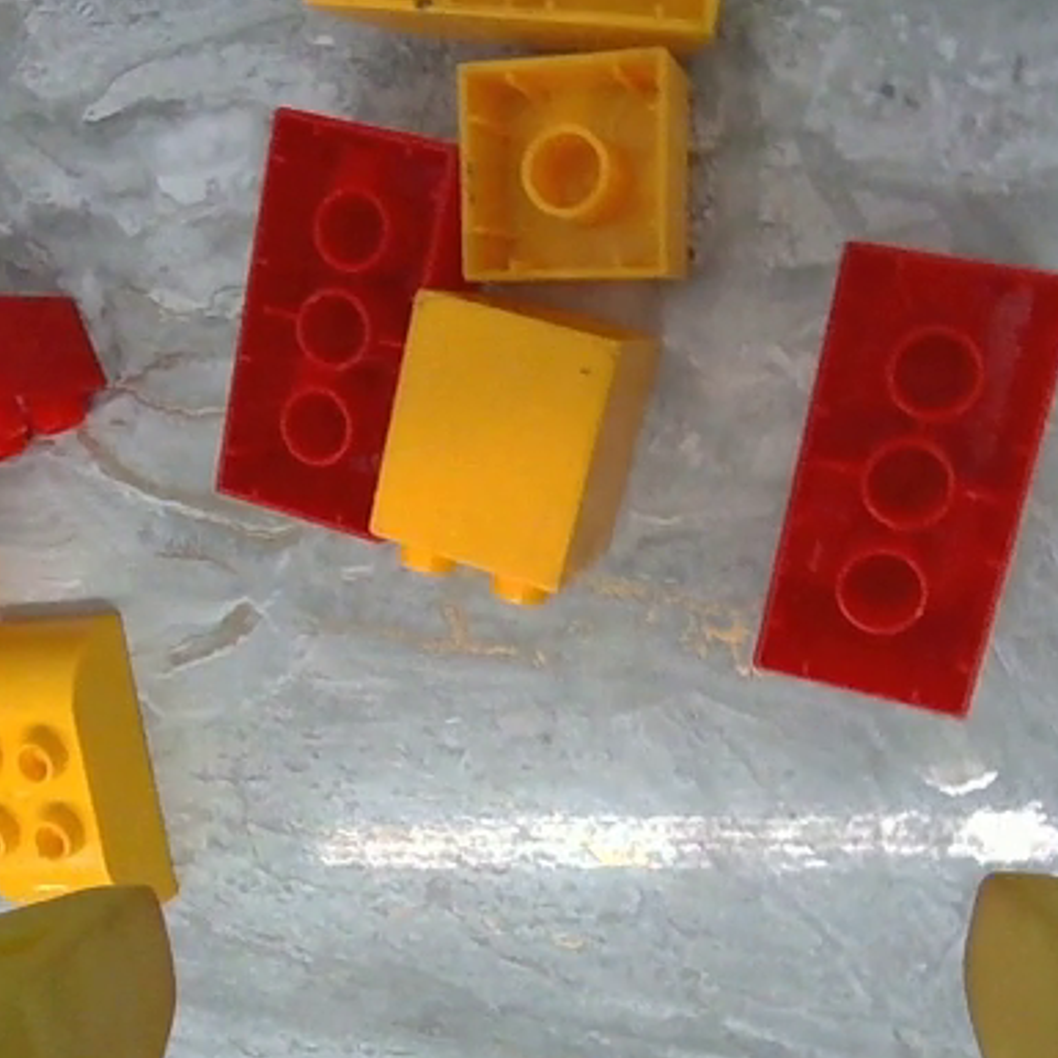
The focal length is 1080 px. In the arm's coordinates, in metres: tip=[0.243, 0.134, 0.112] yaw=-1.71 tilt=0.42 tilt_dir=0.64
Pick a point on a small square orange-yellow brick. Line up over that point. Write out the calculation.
Small square orange-yellow brick: pixel (520, 402)
Spot straight below the gripper: (738, 652)
Gap right in the image: about -0.027 m
Gap up in the image: about 0.044 m
Image right, in the arm's axes = (cos(yaw), sin(yaw)) = (cos(-1.71), sin(-1.71)) = (-0.139, -0.990)
Image up, in the arm's axes = (-sin(yaw), cos(yaw)) = (0.990, -0.139)
Move = gap right * image right + gap up * image up = -0.027 * (-0.139, -0.990) + 0.044 * (0.990, -0.139) = (0.047, 0.021) m
New position = tip + move = (0.243, 0.134) + (0.047, 0.021) = (0.290, 0.155) m
Distance to move = sqrt(0.047^2 + 0.021^2) = 0.051 m
Already lined up (within 0.02 m)? 0.051 >= 0.02, so no
